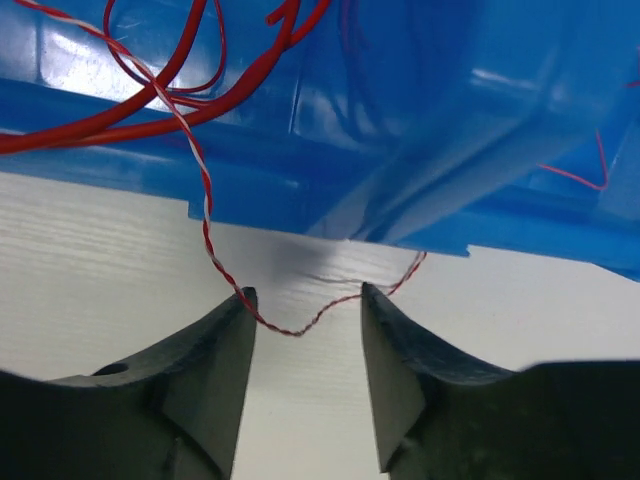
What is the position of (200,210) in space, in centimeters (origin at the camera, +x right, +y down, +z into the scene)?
(-3.1, -0.8, 9.9)

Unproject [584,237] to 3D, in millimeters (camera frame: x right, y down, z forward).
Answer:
(90, -2, 134)

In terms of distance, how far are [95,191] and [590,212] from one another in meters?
0.19

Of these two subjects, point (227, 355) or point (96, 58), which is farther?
point (96, 58)

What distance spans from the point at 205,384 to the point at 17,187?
10.8 cm

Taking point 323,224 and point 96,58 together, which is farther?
point 96,58

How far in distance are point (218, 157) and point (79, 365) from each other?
0.12 metres

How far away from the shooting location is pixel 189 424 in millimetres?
74

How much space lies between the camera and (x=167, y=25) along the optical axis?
126mm

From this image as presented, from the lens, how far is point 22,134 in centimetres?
8.6

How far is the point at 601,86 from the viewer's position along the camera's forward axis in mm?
50

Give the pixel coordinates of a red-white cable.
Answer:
[291,333]

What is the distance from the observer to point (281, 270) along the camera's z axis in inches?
6.68

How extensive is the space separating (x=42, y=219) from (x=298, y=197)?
4.03 inches

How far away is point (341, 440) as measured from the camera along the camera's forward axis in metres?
0.21

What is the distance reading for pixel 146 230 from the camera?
5.94 inches

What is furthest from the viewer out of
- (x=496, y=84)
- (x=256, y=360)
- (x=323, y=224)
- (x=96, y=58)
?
(x=256, y=360)

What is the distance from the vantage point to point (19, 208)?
0.14 meters
